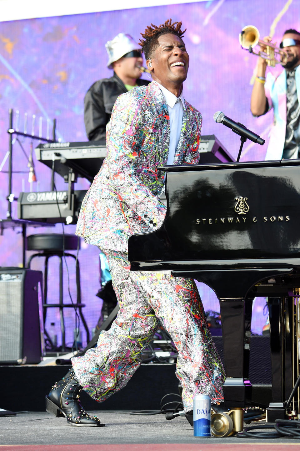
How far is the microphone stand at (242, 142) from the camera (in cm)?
485.9
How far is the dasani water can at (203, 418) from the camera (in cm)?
426.6
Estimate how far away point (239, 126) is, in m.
4.879
